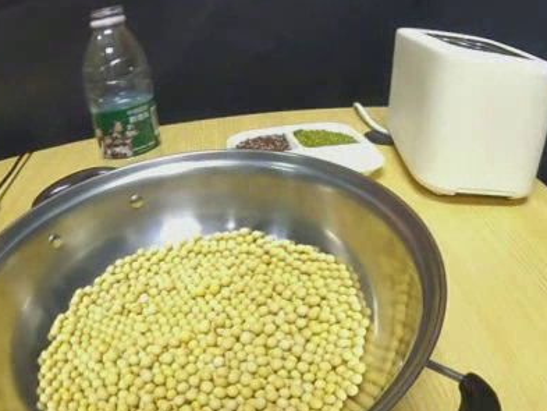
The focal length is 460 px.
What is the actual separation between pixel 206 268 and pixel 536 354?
20.2 cm

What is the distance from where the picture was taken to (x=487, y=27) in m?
0.66

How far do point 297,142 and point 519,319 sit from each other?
12.53 inches

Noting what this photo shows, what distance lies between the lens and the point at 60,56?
590 millimetres

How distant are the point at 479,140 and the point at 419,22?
0.43 metres

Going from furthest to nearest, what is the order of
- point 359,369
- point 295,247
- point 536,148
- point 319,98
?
point 319,98, point 536,148, point 295,247, point 359,369

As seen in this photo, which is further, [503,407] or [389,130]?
[389,130]

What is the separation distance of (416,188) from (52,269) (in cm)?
31.0

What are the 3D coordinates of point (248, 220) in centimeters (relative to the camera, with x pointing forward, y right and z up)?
(28.5, -1.6, -1.1)

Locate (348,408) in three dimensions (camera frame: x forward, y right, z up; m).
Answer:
(0.166, 0.032, -0.096)

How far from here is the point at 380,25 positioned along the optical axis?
652 millimetres

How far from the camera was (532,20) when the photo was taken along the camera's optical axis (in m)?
0.64

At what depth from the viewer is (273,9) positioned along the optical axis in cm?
61.9

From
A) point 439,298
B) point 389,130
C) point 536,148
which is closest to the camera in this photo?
point 439,298

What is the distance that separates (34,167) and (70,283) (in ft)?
1.13

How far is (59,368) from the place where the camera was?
19.6cm

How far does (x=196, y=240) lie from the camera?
280 millimetres

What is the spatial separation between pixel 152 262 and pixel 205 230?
0.04m

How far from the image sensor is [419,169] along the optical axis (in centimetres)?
38.1

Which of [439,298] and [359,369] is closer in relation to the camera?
[439,298]

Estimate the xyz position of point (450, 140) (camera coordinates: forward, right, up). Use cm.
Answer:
(34.3, 14.2, 6.7)

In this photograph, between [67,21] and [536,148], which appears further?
[67,21]

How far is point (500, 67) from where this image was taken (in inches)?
11.92
